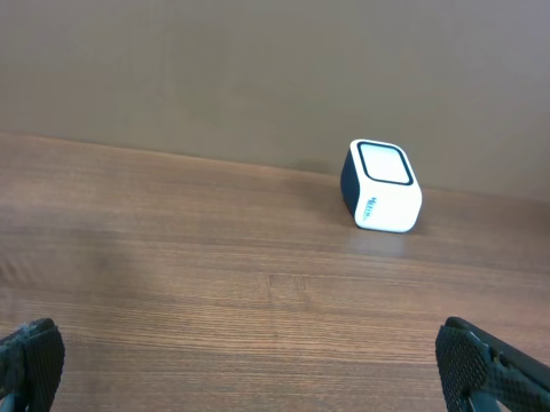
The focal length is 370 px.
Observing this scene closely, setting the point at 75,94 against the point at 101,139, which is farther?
the point at 101,139

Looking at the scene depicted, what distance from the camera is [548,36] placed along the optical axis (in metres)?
0.58

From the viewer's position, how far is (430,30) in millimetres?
557

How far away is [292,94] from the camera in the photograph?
23.03 inches

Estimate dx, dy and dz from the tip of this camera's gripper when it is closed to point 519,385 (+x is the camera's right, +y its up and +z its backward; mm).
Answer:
(51, 1, 25)

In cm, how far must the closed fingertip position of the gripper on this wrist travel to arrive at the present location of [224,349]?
22.3

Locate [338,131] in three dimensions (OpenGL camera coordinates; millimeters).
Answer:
(104, 125, -624)

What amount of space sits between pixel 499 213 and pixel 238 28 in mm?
528

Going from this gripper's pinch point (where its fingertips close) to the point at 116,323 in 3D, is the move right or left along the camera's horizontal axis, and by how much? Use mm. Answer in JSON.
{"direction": "left", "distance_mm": 124}

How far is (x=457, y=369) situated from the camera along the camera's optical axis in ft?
0.29

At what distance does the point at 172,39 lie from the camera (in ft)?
1.72

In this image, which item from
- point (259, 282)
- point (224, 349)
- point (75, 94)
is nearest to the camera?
point (224, 349)

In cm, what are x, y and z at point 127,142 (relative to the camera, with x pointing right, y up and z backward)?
(-24.2, 10.4, -59.5)

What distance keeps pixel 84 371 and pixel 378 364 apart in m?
0.23

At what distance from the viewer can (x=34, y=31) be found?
0.50 meters

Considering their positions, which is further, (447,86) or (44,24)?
(447,86)

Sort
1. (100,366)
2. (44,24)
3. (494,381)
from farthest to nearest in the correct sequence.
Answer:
(44,24)
(100,366)
(494,381)

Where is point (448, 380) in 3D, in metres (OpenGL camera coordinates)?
(0.042, -0.043, -0.093)

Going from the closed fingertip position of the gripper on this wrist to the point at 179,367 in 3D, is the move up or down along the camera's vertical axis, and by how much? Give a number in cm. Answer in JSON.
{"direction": "down", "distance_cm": 8.8}

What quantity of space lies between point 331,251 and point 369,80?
0.965 feet

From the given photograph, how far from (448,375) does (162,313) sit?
0.883 feet

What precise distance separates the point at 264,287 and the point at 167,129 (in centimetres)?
34.1

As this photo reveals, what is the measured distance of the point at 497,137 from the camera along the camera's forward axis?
66.2 centimetres

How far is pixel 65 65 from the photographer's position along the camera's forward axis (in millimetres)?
525

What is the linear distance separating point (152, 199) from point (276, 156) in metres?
0.24

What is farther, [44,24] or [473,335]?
[44,24]

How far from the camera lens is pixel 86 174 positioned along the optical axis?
494 mm
